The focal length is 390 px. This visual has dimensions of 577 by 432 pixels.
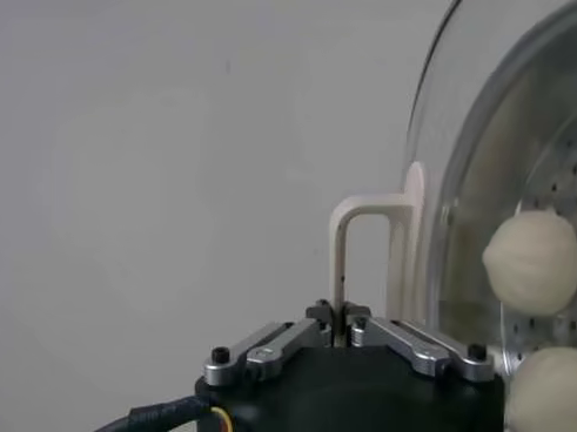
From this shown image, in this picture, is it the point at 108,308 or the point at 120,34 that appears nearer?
the point at 120,34

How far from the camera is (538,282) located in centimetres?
25.2

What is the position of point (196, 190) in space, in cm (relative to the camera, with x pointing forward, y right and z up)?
(51.5, -11.8, 3.3)

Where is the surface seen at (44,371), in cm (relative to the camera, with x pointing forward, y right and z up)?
(58.3, -35.5, -22.7)

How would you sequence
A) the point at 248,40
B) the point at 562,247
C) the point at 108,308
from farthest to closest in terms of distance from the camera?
1. the point at 108,308
2. the point at 248,40
3. the point at 562,247

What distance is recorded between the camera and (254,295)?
21.53 inches

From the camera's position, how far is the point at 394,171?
0.495 metres

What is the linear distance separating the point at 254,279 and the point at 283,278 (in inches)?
1.61

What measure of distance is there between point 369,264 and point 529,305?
0.877 ft

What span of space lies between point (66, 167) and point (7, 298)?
209 mm

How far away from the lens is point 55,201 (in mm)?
530

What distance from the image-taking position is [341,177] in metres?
0.501

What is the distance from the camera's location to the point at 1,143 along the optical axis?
1.700ft

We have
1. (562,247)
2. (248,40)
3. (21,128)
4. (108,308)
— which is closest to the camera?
(562,247)

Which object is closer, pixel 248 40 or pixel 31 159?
pixel 248 40

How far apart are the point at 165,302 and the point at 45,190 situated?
21.4 cm

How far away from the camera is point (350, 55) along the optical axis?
1.520 ft

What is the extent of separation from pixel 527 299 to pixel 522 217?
62mm

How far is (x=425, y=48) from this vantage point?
458 millimetres

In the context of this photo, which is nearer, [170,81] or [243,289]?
[170,81]

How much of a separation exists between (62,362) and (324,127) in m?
0.503

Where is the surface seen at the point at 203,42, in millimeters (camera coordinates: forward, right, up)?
(473, -101, 208)

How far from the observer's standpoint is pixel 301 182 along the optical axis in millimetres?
502
